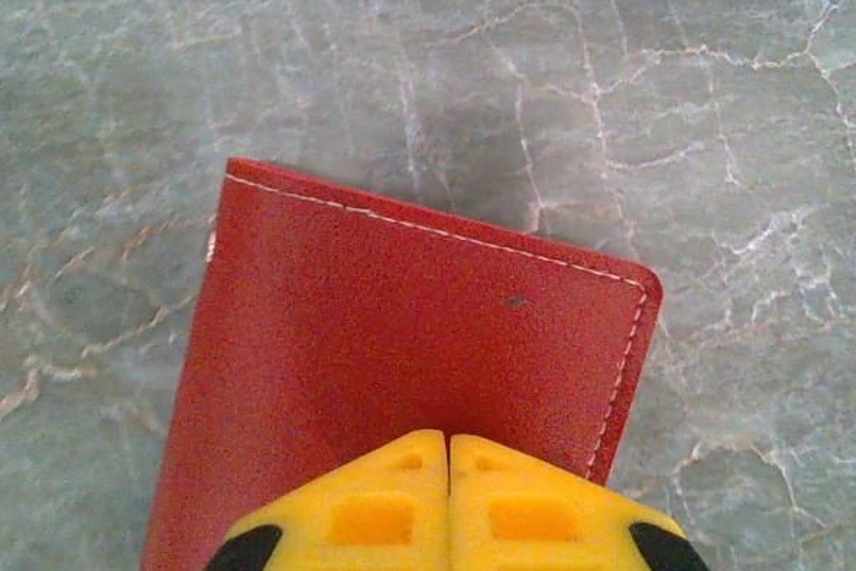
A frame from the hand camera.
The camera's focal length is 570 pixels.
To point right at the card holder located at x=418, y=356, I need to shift 7 mm left and 7 mm up.
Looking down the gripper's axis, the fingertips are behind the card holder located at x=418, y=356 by 19 mm.
